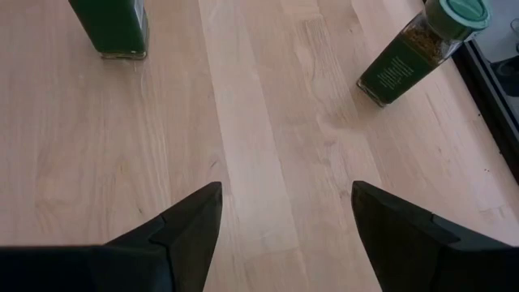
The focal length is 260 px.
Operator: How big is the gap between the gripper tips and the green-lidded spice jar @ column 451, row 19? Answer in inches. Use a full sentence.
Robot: Right now, the green-lidded spice jar @ column 451, row 19 is 7.0in from the gripper tips.
